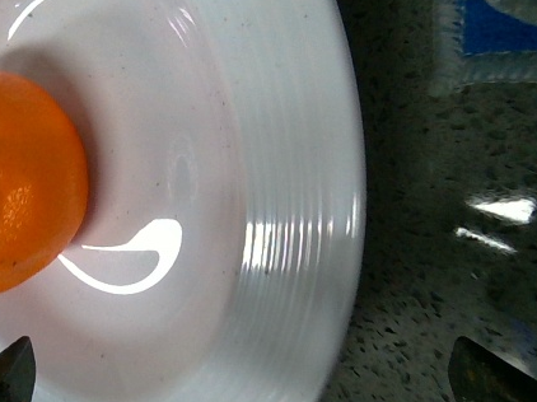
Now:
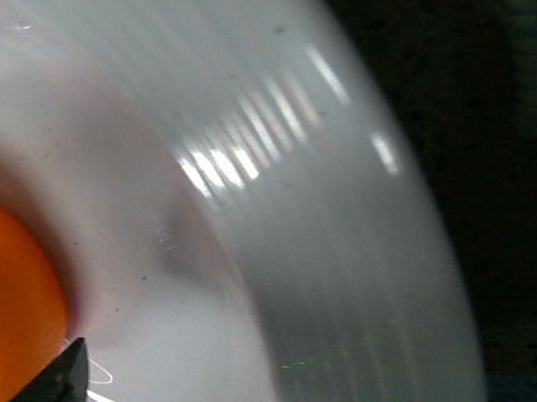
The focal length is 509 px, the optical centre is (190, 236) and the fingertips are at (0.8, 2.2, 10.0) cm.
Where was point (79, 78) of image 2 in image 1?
[158, 16]
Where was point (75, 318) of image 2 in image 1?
[91, 215]
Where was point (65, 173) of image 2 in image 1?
[121, 92]
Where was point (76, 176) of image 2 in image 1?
[129, 96]
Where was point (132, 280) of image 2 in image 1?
[148, 186]
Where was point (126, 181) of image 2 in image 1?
[167, 105]
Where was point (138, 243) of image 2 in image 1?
[161, 157]
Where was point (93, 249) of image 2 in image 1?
[124, 157]
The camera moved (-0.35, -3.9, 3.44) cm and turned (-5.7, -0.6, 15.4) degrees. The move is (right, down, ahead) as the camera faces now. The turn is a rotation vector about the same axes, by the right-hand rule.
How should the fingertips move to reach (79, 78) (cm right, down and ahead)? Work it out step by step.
In image 1: (158, 16)
Lens distortion: small
Without the rotation = (158, 16) rotated by (5.7, 0.6, -15.4) degrees = (95, -29)
Disparity in y = -29 − 78 = -107 px
Pixels from centre = -29 − 236 = -265 px
Depth = (focal length × move down − pixels from centre × move ahead) ÷ disparity = (509 × (-3.9) − (-265) × 3.44) ÷ (-107) = (-1985.1 − (-911.6)) ÷ (-107) = -1073.5 ÷ (-107) = 10.0 cm
Right of the camera = (x − centre x) × depth ÷ focal length = (79 − 190) × 10.0 ÷ 509 = -2.2 cm
Down from the camera = (y − centre y) × depth ÷ focal length = (78 − 236) × 10.0 ÷ 509 = -3.1 cm
Offset = (right, down, depth) − fingertips = (-2.2, -3.1, 10.0) − (0.8, 2.2, 10.0) = (-3.0, -5.3, 0.0) cm
Would the fingertips close on that exact spot? no
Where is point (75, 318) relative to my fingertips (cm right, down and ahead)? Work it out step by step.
In image 1: (91, 215)
Lens distortion: small
Without the rotation = (91, 215) rotated by (5.7, 0.6, -15.4) degrees = (87, 191)
Disparity in y = 191 − 318 = -127 px
Pixels from centre = 191 − 236 = -45 px
Depth = (focal length × move down − pixels from centre × move ahead) ÷ disparity = (509 × (-3.9) − (-45) × 3.44) ÷ (-127) = (-1985.1 − (-154.8)) ÷ (-127) = -1830.3 ÷ (-127) = 14.4 cm
Right of the camera = (x − centre x) × depth ÷ focal length = (75 − 190) × 14.4 ÷ 509 = -3.3 cm
Down from the camera = (y − centre y) × depth ÷ focal length = (318 − 236) × 14.4 ÷ 509 = 2.3 cm
Offset = (right, down, depth) − fingertips = (-3.3, 2.3, 14.4) − (0.8, 2.2, 10.0) = (-4.1, 0.1, 4.4) cm
Would the fingertips close on that exact spot? no
